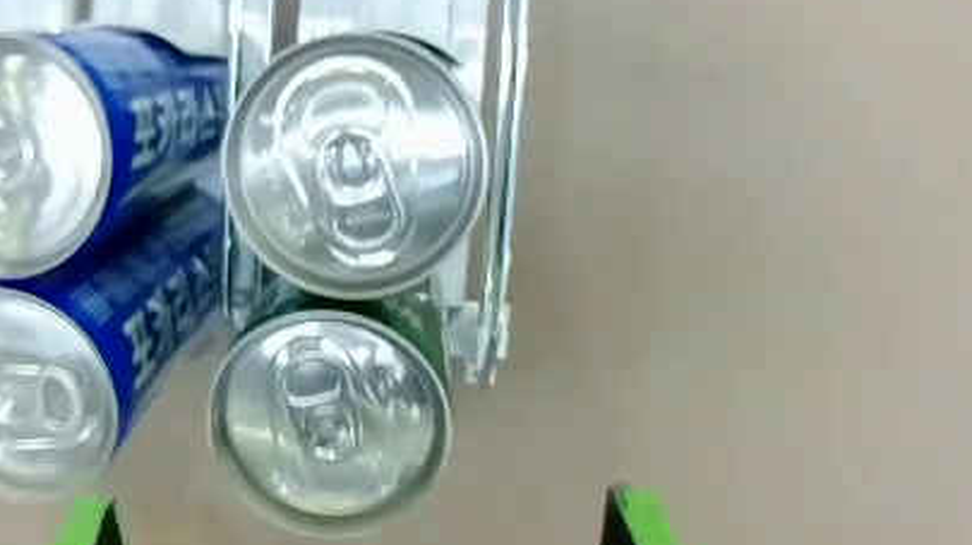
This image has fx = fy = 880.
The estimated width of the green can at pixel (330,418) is 4.7 centimetres.
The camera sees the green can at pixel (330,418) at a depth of 17.6 centimetres.
